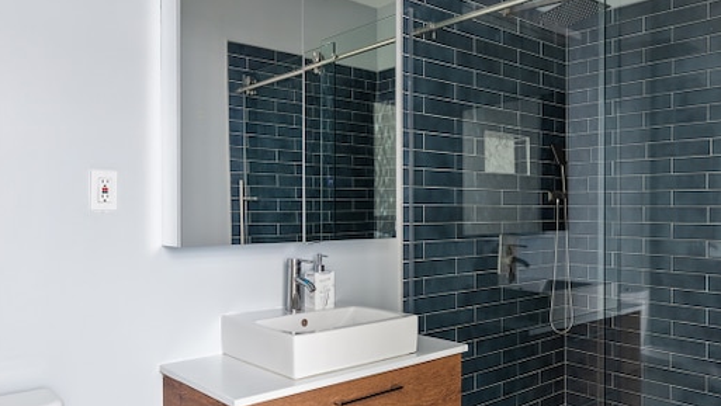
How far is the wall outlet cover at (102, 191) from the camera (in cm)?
174.2
